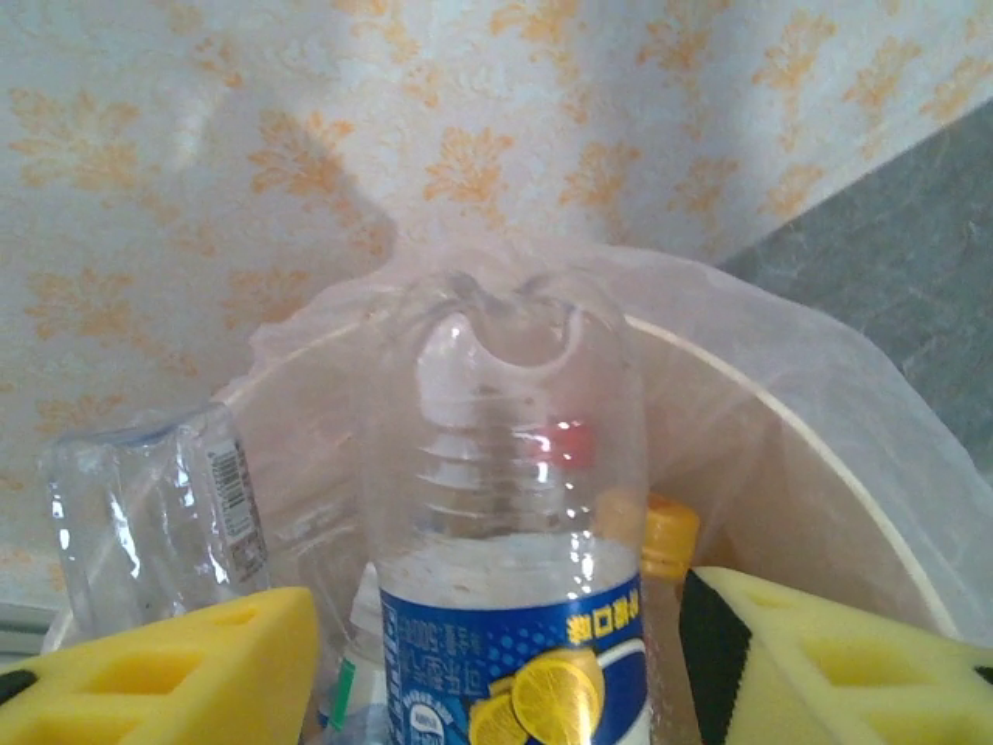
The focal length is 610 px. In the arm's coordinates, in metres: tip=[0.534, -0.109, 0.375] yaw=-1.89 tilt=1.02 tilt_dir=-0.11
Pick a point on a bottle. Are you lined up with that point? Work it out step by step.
Bottle: pixel (512, 604)
Going straight down, the gripper lands at: (532, 618)
Offset right in the image ~ -0.004 m
Offset up in the image ~ 0.002 m
Image right, in the arm's axes = (cos(yaw), sin(yaw)) = (cos(-1.89), sin(-1.89)) = (-0.314, -0.949)
Image up, in the arm's axes = (-sin(yaw), cos(yaw)) = (0.949, -0.314)
Move = offset right * image right + offset up * image up = -0.004 * (-0.314, -0.949) + 0.002 * (0.949, -0.314) = (0.003, 0.003) m
Target = tip + move = (0.534, -0.109) + (0.003, 0.003) = (0.537, -0.106) m
Length of the move = sqrt(0.003**2 + 0.003**2) = 0.004 m
Lined up (within 0.02 m)? 0.004 < 0.02, so yes
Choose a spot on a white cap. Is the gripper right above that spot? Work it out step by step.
White cap: pixel (366, 606)
Going straight down, the gripper lands at: (532, 618)
Offset right in the image ~ -0.069 m
Offset up in the image ~ 0.015 m
Image right, in the arm's axes = (cos(yaw), sin(yaw)) = (cos(-1.89), sin(-1.89)) = (-0.314, -0.949)
Image up, in the arm's axes = (-sin(yaw), cos(yaw)) = (0.949, -0.314)
Move = offset right * image right + offset up * image up = -0.069 * (-0.314, -0.949) + 0.015 * (0.949, -0.314) = (0.036, 0.061) m
Target = tip + move = (0.534, -0.109) + (0.036, 0.061) = (0.570, -0.048) m
Length of the move = sqrt(0.036**2 + 0.061**2) = 0.071 m
Lined up (within 0.02 m)? 0.071 >= 0.02, so no
